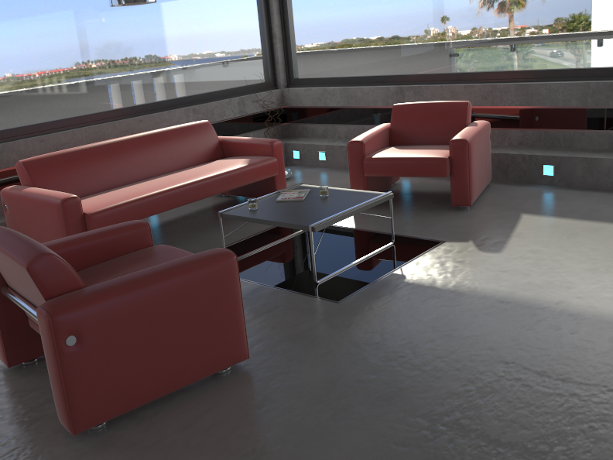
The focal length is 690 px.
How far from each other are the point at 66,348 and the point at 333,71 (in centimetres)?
659

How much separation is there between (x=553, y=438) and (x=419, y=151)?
12.9 feet

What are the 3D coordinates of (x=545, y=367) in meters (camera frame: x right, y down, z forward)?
(1.20, 0.69, 3.52)

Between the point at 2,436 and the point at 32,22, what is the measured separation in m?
4.72

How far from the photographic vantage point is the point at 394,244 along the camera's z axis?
18.3 feet

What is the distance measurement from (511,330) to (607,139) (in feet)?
12.1

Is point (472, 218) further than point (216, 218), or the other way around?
point (216, 218)

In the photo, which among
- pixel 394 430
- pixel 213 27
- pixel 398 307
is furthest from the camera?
pixel 213 27

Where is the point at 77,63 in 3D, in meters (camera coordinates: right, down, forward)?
(-2.42, -1.76, 7.10)

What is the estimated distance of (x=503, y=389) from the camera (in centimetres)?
335

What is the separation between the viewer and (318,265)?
207 inches

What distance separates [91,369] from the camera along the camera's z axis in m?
3.17

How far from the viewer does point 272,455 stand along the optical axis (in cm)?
299

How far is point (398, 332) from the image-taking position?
4.03 meters

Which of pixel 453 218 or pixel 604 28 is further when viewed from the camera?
pixel 604 28

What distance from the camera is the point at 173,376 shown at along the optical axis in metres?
3.46

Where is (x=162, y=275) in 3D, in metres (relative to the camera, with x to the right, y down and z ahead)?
(-0.71, 0.22, 3.36)

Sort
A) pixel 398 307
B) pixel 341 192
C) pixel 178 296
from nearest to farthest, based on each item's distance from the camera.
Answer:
1. pixel 178 296
2. pixel 398 307
3. pixel 341 192

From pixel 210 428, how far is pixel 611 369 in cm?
198

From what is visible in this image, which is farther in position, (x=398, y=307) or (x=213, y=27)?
(x=213, y=27)

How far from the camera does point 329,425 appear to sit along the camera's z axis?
3176 millimetres

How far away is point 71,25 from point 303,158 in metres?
3.31

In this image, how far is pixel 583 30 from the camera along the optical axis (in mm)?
6869
